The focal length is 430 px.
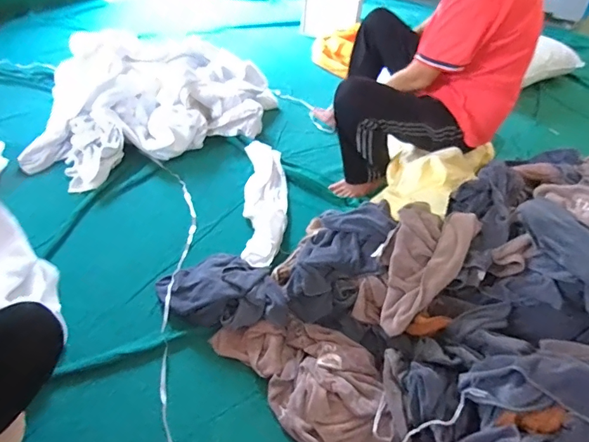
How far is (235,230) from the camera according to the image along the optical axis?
1240 millimetres

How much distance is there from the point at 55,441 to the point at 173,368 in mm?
243

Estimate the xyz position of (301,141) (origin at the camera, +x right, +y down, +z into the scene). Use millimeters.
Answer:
(23, -306, 1640)

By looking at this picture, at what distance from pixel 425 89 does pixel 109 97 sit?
3.585 ft

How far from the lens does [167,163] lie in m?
1.470

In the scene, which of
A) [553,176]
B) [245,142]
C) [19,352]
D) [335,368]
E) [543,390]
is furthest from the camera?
[245,142]

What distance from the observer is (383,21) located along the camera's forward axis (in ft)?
4.737

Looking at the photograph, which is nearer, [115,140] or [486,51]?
[486,51]

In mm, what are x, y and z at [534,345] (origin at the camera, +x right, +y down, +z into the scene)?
(428, 223, 824)

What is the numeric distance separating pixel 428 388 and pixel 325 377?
0.182 metres

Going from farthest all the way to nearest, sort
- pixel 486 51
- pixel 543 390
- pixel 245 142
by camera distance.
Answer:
pixel 245 142
pixel 486 51
pixel 543 390

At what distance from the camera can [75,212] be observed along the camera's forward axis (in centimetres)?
125.7

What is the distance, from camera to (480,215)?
1.054m

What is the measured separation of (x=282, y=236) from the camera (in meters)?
1.213

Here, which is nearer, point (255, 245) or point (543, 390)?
point (543, 390)

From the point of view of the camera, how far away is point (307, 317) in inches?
38.58

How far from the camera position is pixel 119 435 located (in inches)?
31.56

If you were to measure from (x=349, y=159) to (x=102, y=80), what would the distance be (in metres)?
0.961

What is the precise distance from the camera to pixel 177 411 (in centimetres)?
85.1

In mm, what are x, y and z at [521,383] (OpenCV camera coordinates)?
(363, 260, 741)

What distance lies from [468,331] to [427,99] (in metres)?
0.641

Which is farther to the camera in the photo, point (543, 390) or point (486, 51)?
point (486, 51)

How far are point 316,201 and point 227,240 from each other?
31.5 centimetres
